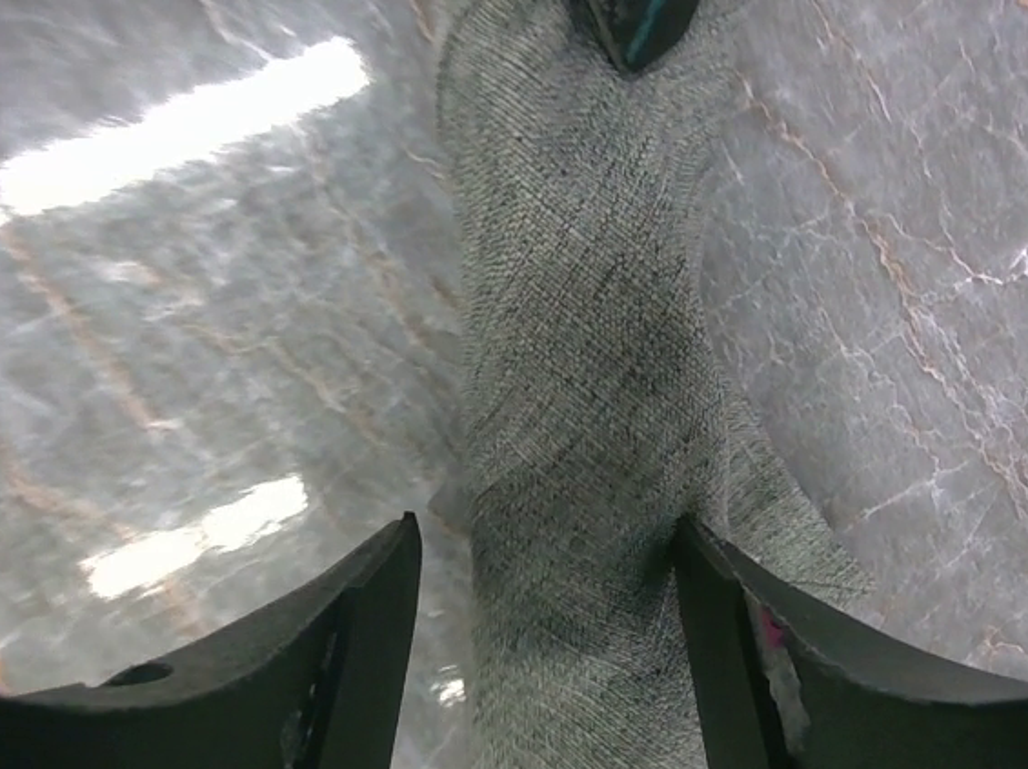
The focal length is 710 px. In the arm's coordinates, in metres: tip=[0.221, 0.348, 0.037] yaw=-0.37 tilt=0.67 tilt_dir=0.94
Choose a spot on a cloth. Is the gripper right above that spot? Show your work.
Cloth: at (608, 428)
Where the gripper would land: (545, 536)
Error right in the picture ≈ 0.013 m
Error up in the picture ≈ 0.022 m
Picture right, in the arm's axes = (cos(yaw), sin(yaw)) = (cos(-0.37), sin(-0.37)) = (0.932, -0.362)
Picture up, in the arm's axes = (-sin(yaw), cos(yaw)) = (0.362, 0.932)
Move = error right × picture right + error up × picture up = 0.013 × (0.932, -0.362) + 0.022 × (0.362, 0.932) = (0.020, 0.016) m
New position = tip + move = (0.221, 0.348) + (0.020, 0.016) = (0.241, 0.364) m
Length of the move = √(0.020² + 0.016²) = 0.026 m
Lined up (within 0.02 m)? 0.026 ≥ 0.02, so no
